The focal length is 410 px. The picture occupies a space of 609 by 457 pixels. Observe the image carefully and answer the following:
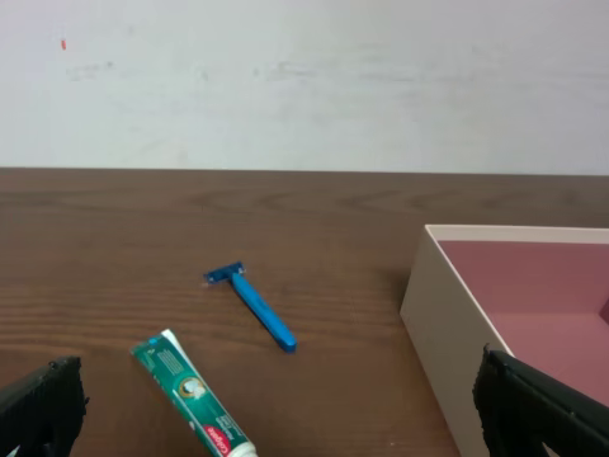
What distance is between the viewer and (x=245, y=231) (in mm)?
469

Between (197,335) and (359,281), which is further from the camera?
(359,281)

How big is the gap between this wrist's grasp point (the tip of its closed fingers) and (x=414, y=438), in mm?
220

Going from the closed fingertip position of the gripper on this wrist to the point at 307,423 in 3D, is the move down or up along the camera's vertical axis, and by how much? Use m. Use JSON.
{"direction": "down", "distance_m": 0.095}

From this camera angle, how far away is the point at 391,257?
45.3 cm

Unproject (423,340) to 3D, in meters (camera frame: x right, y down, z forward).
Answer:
(0.090, 0.086, 0.323)

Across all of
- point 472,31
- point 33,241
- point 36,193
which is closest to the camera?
point 33,241

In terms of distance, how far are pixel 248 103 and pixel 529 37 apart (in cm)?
39.0

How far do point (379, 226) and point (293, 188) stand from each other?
0.451ft

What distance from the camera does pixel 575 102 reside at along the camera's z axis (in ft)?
2.095

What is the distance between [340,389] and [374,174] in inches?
15.95

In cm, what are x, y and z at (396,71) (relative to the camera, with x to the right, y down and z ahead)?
(12.4, -21.4, 57.3)

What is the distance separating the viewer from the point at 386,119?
23.93 inches

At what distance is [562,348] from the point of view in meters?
0.356

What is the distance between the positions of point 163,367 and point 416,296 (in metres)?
0.200

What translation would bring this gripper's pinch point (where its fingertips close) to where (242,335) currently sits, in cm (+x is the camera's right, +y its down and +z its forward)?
(-4.2, 5.3, 23.8)

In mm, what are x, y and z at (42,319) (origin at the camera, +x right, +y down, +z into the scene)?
(-218, 75, 323)

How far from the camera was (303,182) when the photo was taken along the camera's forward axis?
1.952 feet

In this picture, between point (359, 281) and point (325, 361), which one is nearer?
point (325, 361)

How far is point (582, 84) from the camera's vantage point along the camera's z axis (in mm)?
625

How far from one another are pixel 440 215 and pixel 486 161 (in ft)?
0.620

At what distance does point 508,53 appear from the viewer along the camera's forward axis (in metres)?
0.584

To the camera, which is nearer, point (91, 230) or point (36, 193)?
point (91, 230)

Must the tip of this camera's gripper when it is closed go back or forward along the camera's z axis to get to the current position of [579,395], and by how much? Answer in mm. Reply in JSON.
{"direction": "back", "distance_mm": 25}

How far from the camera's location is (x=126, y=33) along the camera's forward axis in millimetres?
495

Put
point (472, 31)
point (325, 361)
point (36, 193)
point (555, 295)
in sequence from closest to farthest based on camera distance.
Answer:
point (325, 361), point (555, 295), point (36, 193), point (472, 31)

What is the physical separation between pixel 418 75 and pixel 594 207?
1.010 ft
